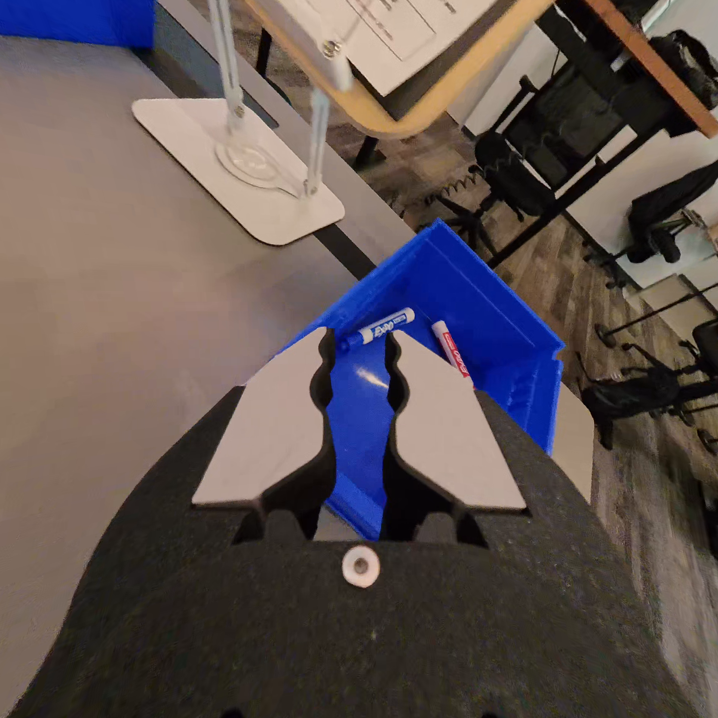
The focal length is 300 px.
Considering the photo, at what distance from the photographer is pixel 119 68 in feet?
1.161

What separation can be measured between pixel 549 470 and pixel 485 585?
34mm

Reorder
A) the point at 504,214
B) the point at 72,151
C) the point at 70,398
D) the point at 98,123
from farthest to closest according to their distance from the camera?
the point at 504,214 > the point at 98,123 > the point at 72,151 > the point at 70,398

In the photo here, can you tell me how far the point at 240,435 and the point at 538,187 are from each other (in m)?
2.055

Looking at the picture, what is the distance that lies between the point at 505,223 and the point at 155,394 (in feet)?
10.235

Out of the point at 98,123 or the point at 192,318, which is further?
the point at 98,123

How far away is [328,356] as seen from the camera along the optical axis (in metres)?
0.115

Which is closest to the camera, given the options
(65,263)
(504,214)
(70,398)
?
(70,398)

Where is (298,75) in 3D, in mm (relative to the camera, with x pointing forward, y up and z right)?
(2056, 1933, -415)

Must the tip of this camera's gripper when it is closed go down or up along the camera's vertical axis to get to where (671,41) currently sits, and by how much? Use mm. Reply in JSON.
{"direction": "up", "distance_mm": 1011}

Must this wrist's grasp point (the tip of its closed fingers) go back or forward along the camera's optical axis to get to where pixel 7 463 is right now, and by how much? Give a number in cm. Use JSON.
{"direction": "forward", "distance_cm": 3.5}

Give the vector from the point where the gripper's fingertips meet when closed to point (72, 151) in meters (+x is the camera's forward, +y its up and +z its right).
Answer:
(0.139, 0.183, -0.269)

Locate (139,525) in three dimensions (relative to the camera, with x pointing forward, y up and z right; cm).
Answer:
(5.7, -3.2, -4.2)

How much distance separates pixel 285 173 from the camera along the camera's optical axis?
399mm

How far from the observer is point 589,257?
3.279 meters

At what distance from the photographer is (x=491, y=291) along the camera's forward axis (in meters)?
0.359

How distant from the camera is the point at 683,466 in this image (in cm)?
224.3

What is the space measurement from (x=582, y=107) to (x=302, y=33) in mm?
2090

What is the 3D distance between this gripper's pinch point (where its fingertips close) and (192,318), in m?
0.195

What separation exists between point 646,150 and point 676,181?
1.358 feet

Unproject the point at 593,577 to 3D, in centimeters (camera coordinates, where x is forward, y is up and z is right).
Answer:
(5.2, -3.8, 4.0)

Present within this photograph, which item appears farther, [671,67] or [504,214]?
[504,214]

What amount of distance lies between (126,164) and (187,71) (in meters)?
0.224

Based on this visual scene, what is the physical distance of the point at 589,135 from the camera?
5.239 feet

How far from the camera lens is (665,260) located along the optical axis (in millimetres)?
3219

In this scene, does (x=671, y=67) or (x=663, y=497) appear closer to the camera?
(x=671, y=67)

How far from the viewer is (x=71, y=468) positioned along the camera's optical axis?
0.189 meters
